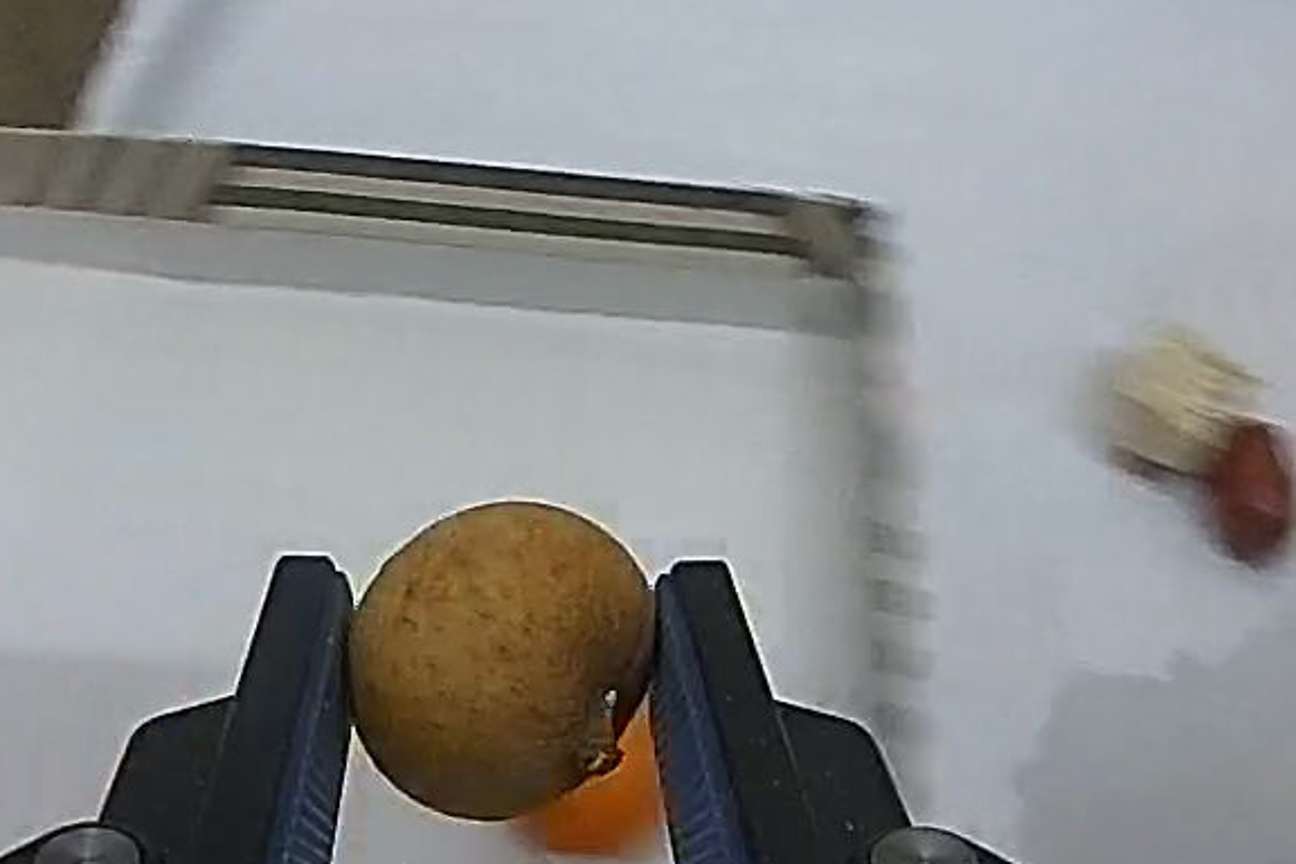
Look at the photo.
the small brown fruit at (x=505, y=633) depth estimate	11 cm
